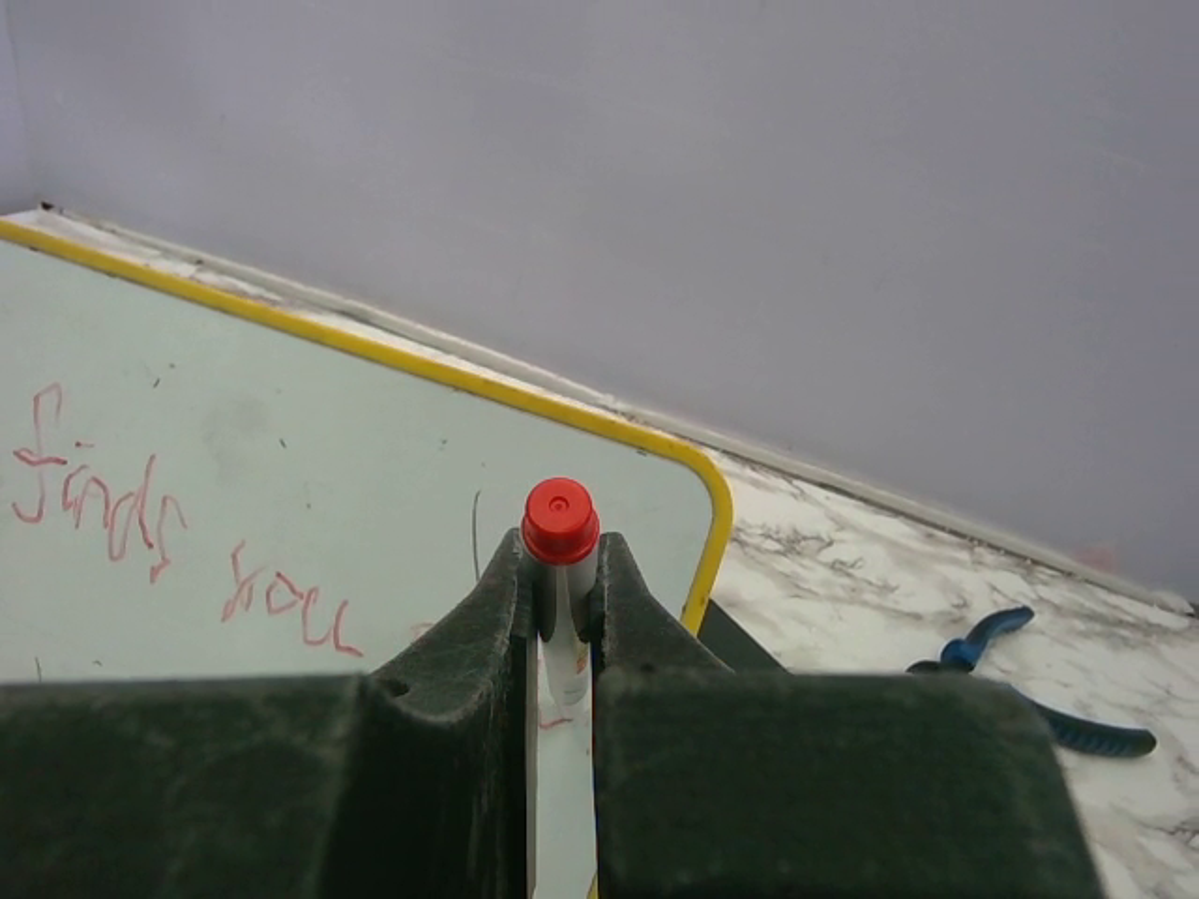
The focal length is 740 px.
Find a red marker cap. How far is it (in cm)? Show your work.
Location: (559, 529)
Edge pixels: (560, 478), (560, 564)
Size in pixels = 564 − 478 = 86 px
Actual size ≈ 1.2 cm
Distance from the camera = focal length × actual size ÷ size in pixels = 740 × 1.2 ÷ 86 = 10.3 cm
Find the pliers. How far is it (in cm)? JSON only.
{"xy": [1093, 738], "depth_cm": 42.8}
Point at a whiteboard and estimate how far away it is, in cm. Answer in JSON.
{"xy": [238, 497], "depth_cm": 21.9}
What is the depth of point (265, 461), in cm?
21.9
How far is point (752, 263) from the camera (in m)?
0.594
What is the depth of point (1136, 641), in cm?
54.3
